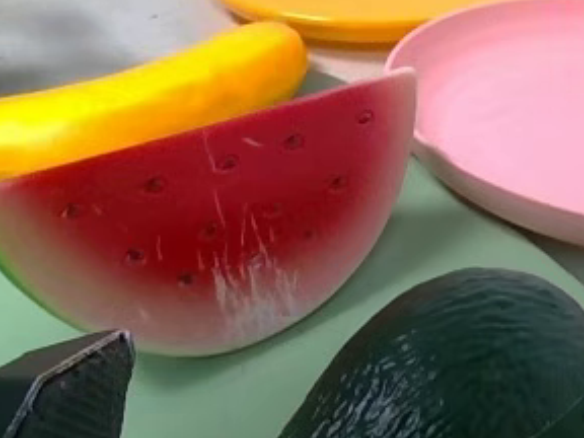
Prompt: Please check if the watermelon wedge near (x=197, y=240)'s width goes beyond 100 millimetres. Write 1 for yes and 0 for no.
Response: 0

